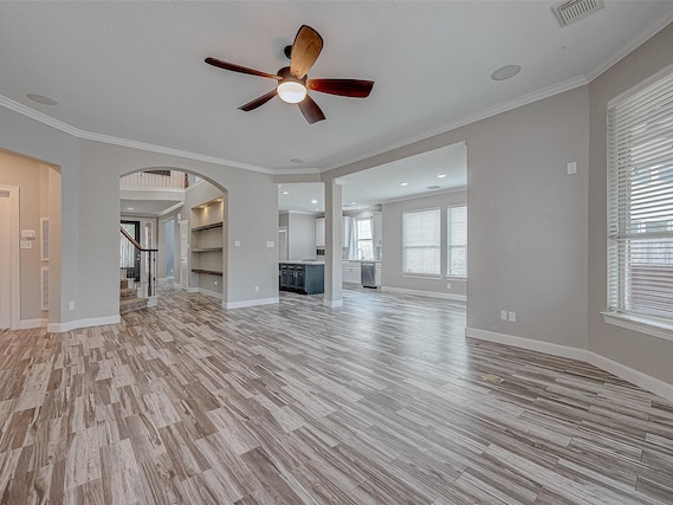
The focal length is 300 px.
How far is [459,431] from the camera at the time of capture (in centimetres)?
193

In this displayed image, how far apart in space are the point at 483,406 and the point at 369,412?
846mm

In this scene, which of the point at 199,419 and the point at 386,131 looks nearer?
the point at 199,419

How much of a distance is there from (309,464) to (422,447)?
2.18 ft

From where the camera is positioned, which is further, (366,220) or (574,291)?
(366,220)

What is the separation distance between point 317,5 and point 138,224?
12.8m

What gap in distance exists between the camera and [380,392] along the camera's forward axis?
2452 mm

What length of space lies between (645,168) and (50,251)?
22.9ft

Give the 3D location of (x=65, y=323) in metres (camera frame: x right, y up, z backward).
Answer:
(-3.82, -1.00, -4.18)

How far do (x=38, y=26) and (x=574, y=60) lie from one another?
177 inches

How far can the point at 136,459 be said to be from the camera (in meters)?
1.62

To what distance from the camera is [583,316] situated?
3.13 metres

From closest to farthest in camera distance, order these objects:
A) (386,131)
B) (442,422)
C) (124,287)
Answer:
(442,422) < (386,131) < (124,287)

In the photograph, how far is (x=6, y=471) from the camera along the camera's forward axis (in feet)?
4.97

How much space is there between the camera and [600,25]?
238cm

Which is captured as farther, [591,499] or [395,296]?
[395,296]

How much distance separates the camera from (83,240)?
173 inches

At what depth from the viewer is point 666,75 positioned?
238cm

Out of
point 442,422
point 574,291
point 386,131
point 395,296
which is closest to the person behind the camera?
point 442,422

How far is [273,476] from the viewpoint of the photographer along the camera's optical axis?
1529mm

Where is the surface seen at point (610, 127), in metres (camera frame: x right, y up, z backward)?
(2.58, 1.18, -2.89)

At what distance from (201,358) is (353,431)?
1985 millimetres

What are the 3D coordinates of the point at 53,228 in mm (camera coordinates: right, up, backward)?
(-4011, 333, -4203)
